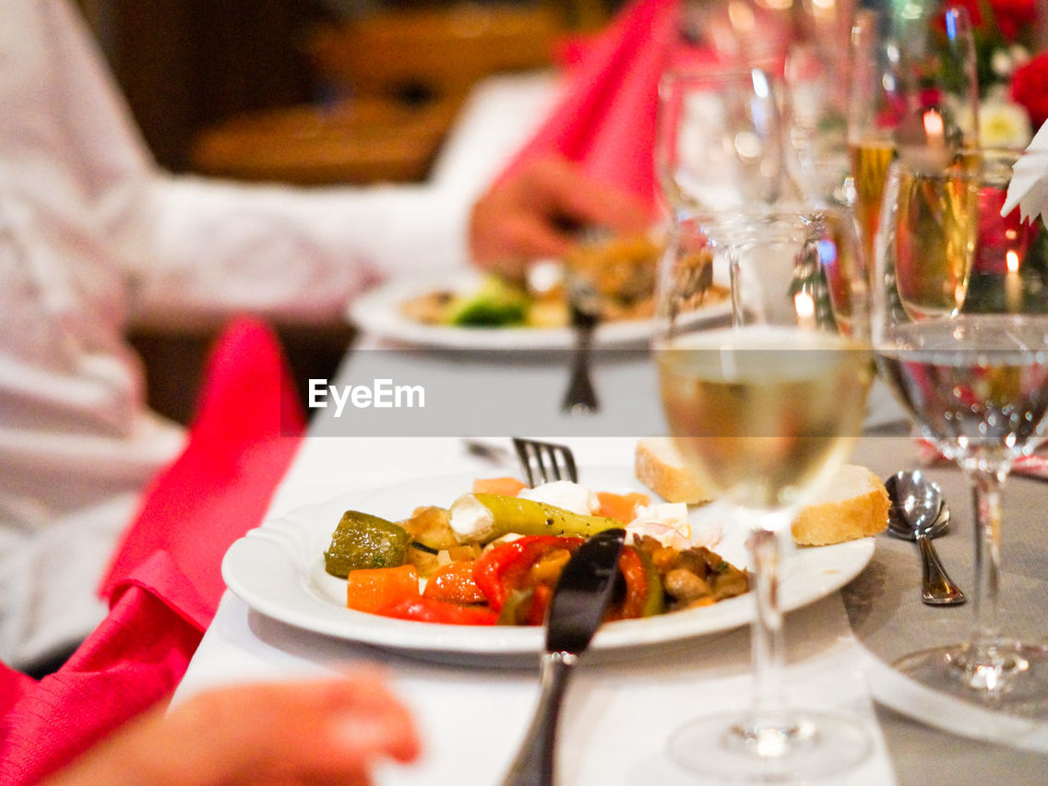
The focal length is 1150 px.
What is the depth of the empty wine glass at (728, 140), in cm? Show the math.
Edges: (720, 69), (720, 211)
Physical span: about 14.5 cm
Apparent span = 211 - 69 = 142 px
Distance from the camera = focal length * physical span / apparent span = 1150 * 14.5 / 142 = 117.4 cm
